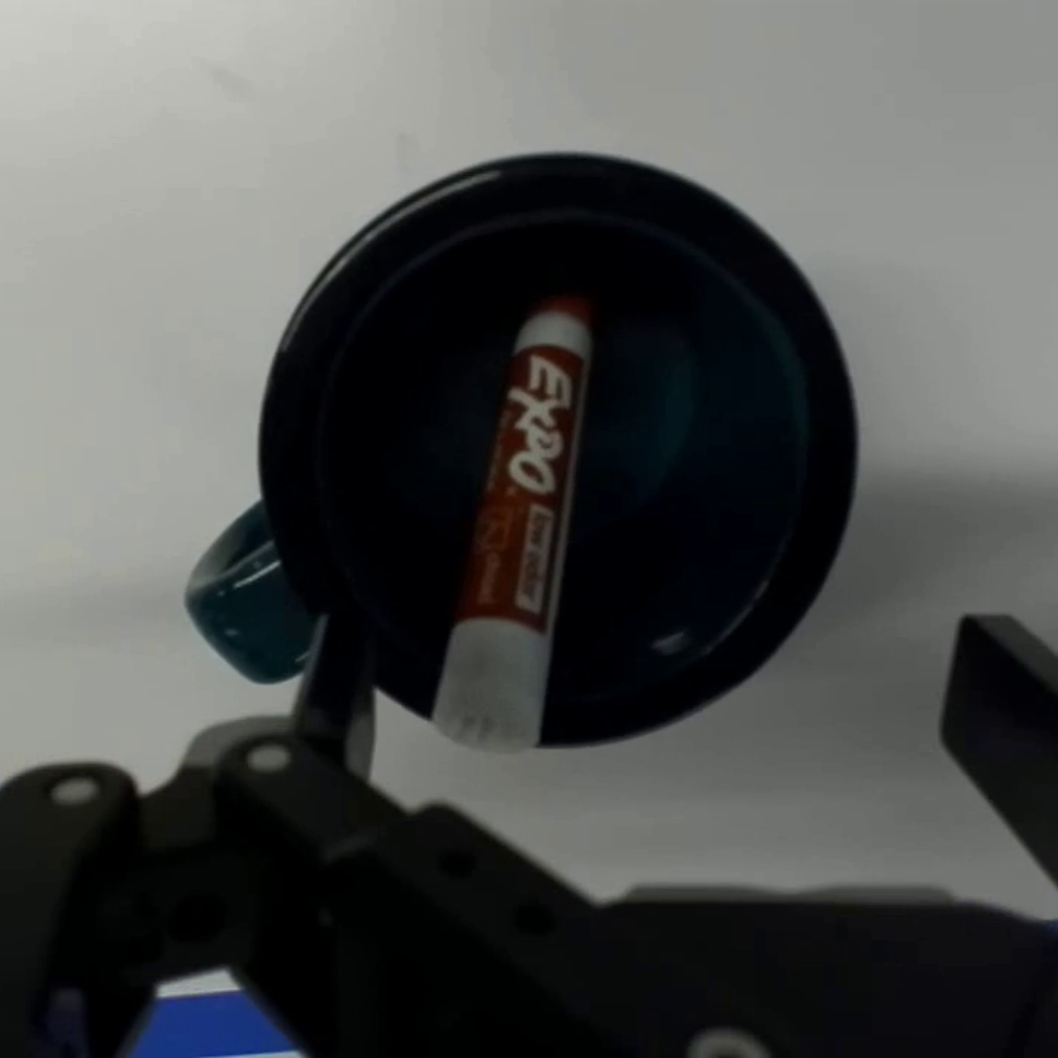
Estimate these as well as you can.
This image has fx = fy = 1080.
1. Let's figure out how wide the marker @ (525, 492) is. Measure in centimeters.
1.6
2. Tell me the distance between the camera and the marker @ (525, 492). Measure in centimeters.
19.5
